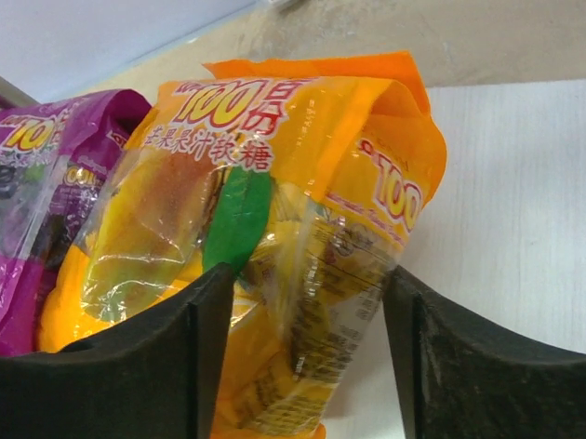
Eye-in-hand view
left or right: which way must the glossy purple grape-candy pouch at (x=36, y=162) be moved to line up with the gripper?
right
Would the gripper's fingertips need to travel 3 centimetres or less in a straight line to reach the yellow packet at (x=297, y=143)?
no
Look at the yellow packet at (x=297, y=143). Is the glossy purple grape-candy pouch at (x=36, y=162) farther from the camera than that, or closer?
farther
